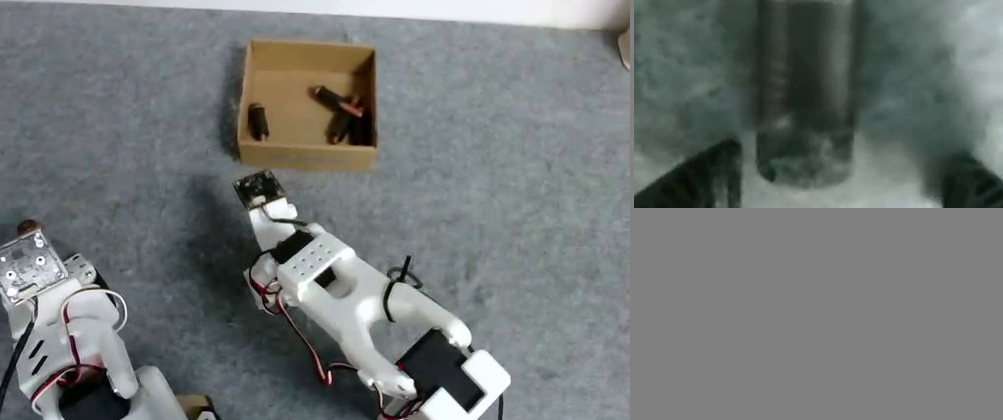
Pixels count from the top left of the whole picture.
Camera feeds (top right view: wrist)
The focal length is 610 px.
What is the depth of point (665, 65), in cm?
11.7
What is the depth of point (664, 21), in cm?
11.5
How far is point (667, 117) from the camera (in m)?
0.12
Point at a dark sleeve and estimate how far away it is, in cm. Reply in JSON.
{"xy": [807, 76], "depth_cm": 10.4}
